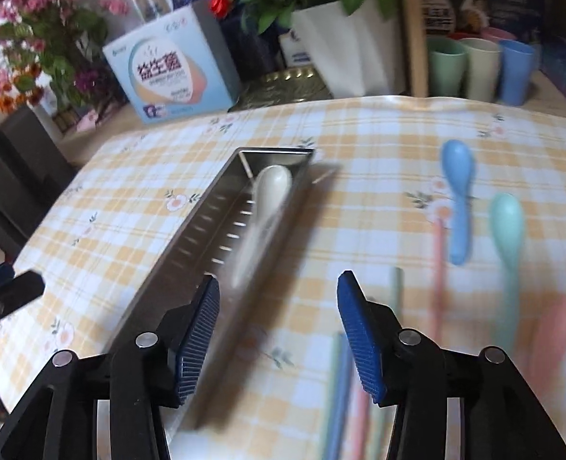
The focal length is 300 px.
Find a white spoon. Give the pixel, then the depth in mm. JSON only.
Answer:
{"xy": [266, 200], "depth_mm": 300}

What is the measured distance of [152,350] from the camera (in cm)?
7.3

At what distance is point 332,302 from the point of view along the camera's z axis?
0.751 feet

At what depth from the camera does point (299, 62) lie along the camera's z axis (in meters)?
0.620

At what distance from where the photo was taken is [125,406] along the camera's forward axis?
2.02 inches

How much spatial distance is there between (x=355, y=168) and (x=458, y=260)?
15.7 centimetres

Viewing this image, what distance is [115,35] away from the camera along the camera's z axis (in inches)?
29.21

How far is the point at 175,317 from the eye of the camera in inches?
3.62

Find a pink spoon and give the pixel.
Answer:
(556, 324)

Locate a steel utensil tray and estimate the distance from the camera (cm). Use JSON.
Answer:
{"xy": [204, 224], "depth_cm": 29.2}

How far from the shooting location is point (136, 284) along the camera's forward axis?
293mm

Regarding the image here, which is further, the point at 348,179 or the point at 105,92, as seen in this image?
the point at 105,92

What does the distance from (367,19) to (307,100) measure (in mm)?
223

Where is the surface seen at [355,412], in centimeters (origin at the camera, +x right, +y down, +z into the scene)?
(5.0, 12.4, 17.0)

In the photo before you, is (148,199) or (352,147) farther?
(148,199)

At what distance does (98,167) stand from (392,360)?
64.1 cm

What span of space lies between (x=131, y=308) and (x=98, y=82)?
931 millimetres

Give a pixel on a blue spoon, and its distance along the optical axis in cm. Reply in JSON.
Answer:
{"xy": [458, 185], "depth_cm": 25.3}

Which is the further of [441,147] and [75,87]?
[75,87]

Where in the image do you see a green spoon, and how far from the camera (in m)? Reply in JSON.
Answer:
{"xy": [507, 229], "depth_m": 0.206}

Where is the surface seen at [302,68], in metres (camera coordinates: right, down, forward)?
(0.046, -0.363, 0.599)

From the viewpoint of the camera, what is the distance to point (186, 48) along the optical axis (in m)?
0.470
